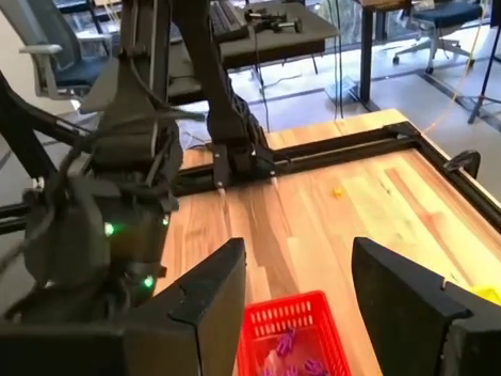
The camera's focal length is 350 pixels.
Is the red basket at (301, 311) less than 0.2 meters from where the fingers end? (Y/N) N
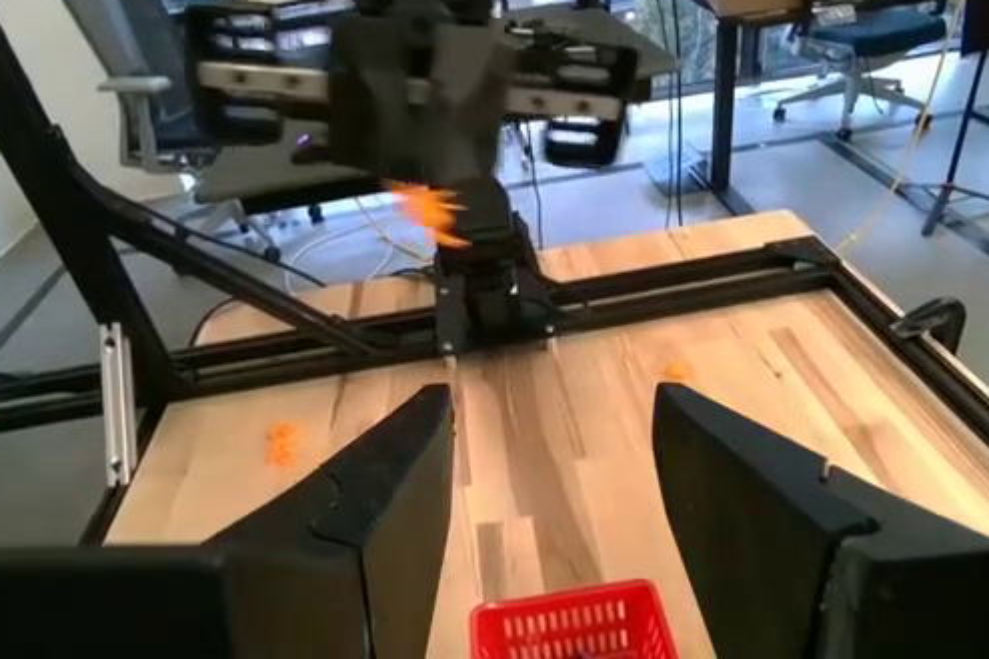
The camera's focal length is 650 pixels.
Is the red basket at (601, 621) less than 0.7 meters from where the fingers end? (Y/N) Y
